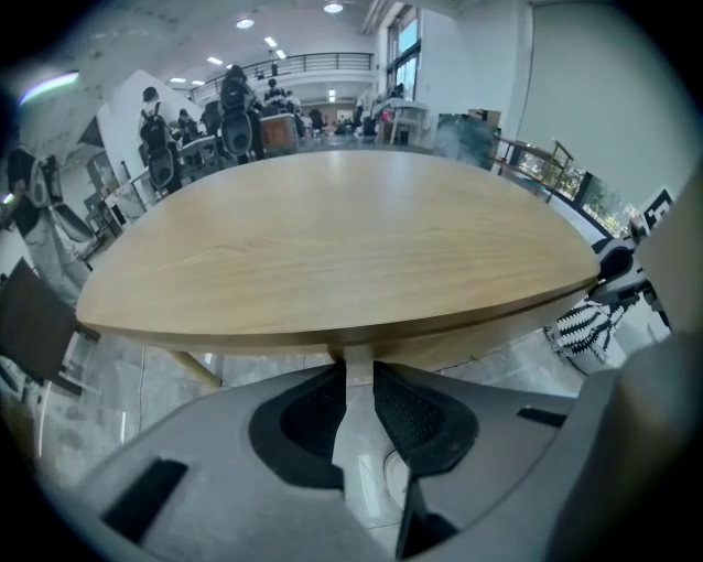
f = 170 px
The distance from the camera to the coffee table at column 330, row 240 is 9.7 centimeters.
The distance from the camera to the spot at pixel column 270, row 363 is 45.8 centimeters.
The distance from the camera to the spot at pixel column 419, row 285 is 7.3 centimeters.
The distance from the camera to the spot at pixel column 411, row 177 is 19.5 centimeters.
The distance from the camera to the spot at pixel column 240, row 191 is 18.3 centimeters.
The distance from the camera to the spot at pixel column 338, row 171 is 21.4 centimeters.
The estimated depth of the spot at pixel column 304, row 203 from the camera is 13.6 centimeters.
